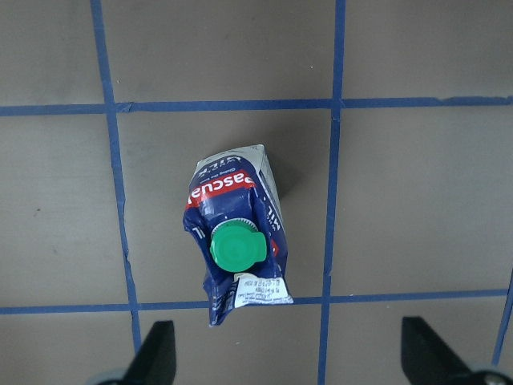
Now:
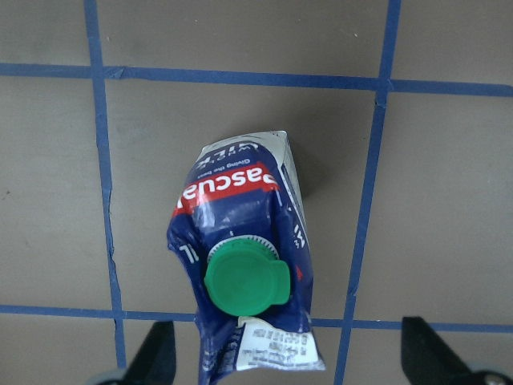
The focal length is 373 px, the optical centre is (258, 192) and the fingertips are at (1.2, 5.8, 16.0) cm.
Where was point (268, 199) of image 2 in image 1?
[248, 193]
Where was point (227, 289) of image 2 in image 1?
[225, 254]
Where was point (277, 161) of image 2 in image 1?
[255, 168]
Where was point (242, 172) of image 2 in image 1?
[230, 176]
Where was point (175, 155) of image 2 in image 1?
[175, 170]
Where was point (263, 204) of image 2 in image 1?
[245, 197]
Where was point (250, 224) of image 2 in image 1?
[238, 210]
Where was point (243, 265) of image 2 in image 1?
[235, 237]
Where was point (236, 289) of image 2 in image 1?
[231, 254]
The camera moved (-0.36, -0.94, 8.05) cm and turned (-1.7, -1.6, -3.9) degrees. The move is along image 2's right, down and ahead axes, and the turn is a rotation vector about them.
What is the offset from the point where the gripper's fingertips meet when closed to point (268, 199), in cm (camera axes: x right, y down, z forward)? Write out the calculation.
In image 1: (248, 193)
Lens distortion: small
With the camera's turn undone = (248, 193) rotated by (1.7, 1.6, 3.9) degrees = (259, 182)
Disparity in y = 182 − 199 = -17 px
Pixels from centre = 182 − 192 = -10 px
Depth = (focal length × move down − pixels from centre × move ahead) / disparity = (373 × (-0.94) − (-10) × 8.05) / (-17) = (-350.62 − (-80.5)) / (-17) = -270.12 / (-17) = 15.9 cm
Right of the camera = (x − centre x) × depth / focal length = (268 − 258) × 15.9 / 373 = 0.4 cm
Down from the camera = (y − centre y) × depth / focal length = (199 − 192) × 15.9 / 373 = 0.3 cm
From the fingertips = (right, down, depth) − fingertips = (0.4, 0.3, 15.9) − (1.2, 5.8, 16.0) = (-0.8, -5.5, -0.1) cm
Between the fingers? no
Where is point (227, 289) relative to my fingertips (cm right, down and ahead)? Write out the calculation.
In image 1: (225, 254)
Lens distortion: small
With the camera's turn undone = (225, 254) rotated by (1.7, 1.6, 3.9) degrees = (232, 241)
Disparity in y = 241 − 289 = -48 px
Pixels from centre = 241 − 192 = 49 px
Depth = (focal length × move down − pixels from centre × move ahead) / disparity = (373 × (-0.94) − 49 × 8.05) / (-48) = (-350.62 − 394.45) / (-48) = -745.07 / (-48) = 15.5 cm
Right of the camera = (x − centre x) × depth / focal length = (227 − 258) × 15.5 / 373 = -1.3 cm
Down from the camera = (y − centre y) × depth / focal length = (289 − 192) × 15.5 / 373 = 4.0 cm
From the fingertips = (right, down, depth) − fingertips = (-1.3, 4.0, 15.5) − (1.2, 5.8, 16.0) = (-2.5, -1.8, -0.5) cm
Between the fingers? no
